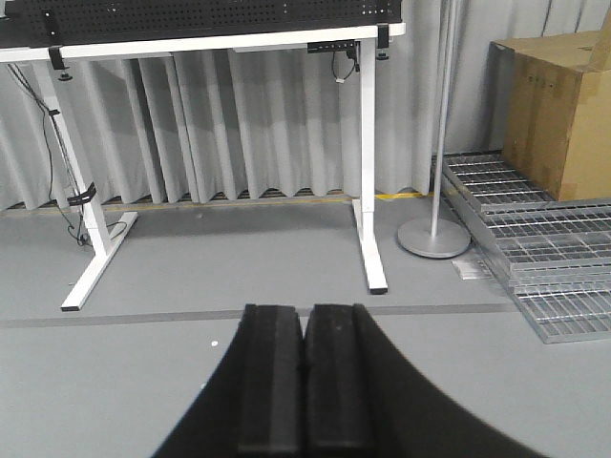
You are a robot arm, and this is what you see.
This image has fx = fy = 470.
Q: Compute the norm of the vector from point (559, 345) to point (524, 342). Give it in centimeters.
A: 9.2 cm.
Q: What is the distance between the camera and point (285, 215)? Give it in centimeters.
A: 213.6 cm.
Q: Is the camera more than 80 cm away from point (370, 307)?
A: Yes.
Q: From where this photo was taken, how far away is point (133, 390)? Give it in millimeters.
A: 1294 mm.
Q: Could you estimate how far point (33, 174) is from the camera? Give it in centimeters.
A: 223.1 cm.
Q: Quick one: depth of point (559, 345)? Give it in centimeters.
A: 134.7 cm.
